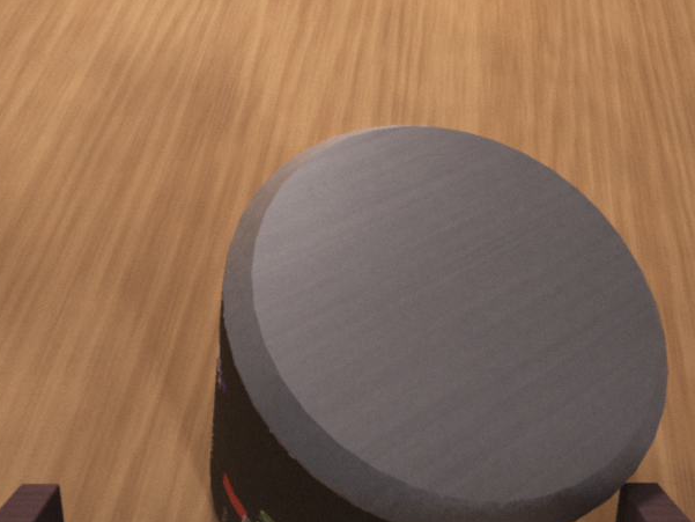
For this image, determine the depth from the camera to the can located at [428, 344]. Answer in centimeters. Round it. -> Somewhere near 10 centimeters.
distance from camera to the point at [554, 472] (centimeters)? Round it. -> Roughly 9 centimeters.
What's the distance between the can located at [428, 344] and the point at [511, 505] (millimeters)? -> About 24 millimeters.
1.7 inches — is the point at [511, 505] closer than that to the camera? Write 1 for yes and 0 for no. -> 0
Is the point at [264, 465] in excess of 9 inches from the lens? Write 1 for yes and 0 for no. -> 0
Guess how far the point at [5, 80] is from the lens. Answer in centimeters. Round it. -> It's about 25 centimeters away.
